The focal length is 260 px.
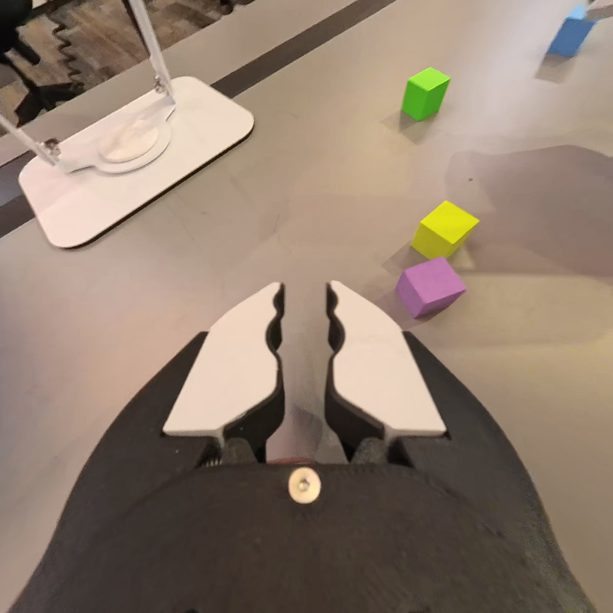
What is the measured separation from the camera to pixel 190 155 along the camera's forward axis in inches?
10.07

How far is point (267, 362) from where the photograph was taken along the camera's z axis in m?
0.08

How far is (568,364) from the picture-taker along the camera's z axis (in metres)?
0.15

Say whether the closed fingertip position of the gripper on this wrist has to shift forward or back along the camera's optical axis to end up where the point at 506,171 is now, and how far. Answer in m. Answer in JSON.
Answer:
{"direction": "forward", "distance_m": 0.063}

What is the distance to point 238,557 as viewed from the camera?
4.1 centimetres

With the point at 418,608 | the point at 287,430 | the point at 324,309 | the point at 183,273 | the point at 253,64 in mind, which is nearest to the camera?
the point at 418,608

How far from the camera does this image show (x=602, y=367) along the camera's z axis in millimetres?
143

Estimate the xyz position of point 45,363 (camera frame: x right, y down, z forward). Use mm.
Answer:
(-188, 41, 185)

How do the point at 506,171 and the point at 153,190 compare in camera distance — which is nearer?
the point at 506,171

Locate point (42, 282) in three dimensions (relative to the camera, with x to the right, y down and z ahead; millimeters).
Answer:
(-223, -20, 217)

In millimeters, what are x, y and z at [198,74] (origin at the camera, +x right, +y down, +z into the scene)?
(-137, -294, 326)

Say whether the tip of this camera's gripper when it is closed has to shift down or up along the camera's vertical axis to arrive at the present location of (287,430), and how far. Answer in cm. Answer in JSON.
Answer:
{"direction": "down", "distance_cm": 8.3}

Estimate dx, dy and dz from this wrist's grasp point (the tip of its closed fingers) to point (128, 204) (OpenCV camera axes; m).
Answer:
(-0.165, -0.084, 0.095)

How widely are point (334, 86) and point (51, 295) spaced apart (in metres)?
0.34

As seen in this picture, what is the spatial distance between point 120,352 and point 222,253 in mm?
102

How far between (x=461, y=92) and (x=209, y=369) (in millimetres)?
338

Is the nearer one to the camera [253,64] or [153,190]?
[153,190]

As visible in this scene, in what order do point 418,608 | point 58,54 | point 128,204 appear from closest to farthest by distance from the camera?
1. point 418,608
2. point 128,204
3. point 58,54

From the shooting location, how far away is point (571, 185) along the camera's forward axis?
193 mm

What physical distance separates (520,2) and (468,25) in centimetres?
7.1

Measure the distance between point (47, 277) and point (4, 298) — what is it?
37mm

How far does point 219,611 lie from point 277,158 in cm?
27.8

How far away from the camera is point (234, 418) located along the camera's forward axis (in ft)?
0.21

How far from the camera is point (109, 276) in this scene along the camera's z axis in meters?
0.21

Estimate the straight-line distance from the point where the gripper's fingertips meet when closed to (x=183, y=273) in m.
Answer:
0.12

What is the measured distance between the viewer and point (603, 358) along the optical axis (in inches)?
5.70
